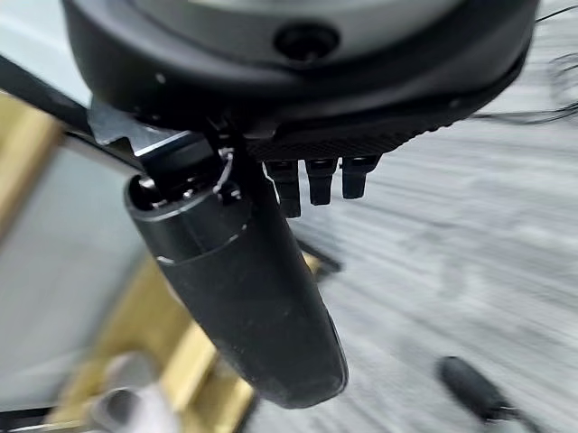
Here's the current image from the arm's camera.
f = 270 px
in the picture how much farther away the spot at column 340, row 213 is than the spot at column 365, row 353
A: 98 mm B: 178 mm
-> B: 178 mm
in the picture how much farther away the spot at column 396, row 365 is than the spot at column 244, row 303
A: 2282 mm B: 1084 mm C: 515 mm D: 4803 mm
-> C: 515 mm
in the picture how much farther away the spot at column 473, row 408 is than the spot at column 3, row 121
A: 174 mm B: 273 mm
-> A: 174 mm
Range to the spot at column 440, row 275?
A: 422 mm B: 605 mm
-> B: 605 mm
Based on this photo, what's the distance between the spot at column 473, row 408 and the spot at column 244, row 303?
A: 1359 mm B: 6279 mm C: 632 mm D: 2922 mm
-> C: 632 mm
